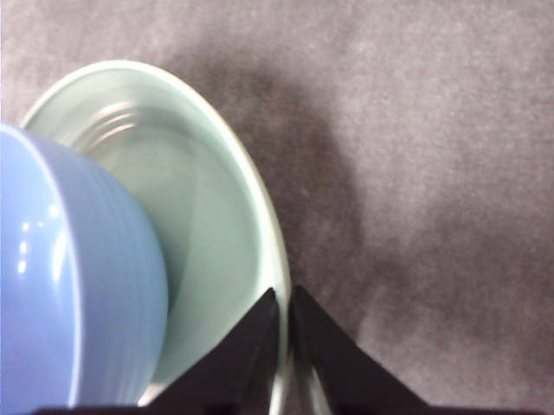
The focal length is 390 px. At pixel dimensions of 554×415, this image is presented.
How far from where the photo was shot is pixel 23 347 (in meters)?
0.176

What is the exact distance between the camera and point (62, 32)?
262 millimetres

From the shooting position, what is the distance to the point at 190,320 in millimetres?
150

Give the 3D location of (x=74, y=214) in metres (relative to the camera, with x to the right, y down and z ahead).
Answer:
(-0.056, 0.002, 0.106)

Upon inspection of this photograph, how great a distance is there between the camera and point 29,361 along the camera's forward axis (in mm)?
174

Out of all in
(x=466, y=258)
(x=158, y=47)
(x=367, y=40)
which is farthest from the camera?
(x=158, y=47)

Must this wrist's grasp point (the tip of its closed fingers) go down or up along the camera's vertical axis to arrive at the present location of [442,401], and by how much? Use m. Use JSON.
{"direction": "down", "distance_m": 0.029}

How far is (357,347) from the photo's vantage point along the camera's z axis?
0.278ft

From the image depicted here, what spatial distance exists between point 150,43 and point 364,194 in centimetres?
15.1

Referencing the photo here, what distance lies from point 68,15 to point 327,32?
0.201 metres

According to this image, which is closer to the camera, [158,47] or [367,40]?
[367,40]

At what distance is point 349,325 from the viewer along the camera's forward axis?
0.443 ft

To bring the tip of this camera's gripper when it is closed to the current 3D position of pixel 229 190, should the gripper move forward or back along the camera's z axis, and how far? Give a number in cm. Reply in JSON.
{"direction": "forward", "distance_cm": 2.2}

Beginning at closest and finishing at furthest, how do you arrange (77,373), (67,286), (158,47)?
(77,373)
(67,286)
(158,47)

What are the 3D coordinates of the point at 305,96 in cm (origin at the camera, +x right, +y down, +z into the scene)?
(0.8, -4.4, 15.6)

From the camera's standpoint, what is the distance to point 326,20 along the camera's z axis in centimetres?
15.6

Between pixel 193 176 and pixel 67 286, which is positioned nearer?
pixel 193 176

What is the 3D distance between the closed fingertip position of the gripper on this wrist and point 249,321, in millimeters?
27

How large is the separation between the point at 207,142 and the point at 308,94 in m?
0.044

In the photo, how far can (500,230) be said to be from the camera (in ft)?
0.378

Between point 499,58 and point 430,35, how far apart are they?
2.4cm

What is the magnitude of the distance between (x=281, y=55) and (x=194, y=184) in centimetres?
6.6

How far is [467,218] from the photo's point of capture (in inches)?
4.74

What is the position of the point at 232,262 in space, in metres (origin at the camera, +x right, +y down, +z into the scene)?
(-0.019, 0.021, 0.144)

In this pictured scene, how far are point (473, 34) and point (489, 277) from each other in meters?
0.077

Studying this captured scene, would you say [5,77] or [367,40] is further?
[5,77]

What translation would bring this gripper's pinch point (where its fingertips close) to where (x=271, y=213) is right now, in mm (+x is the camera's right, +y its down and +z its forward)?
(-5, -27, 0)
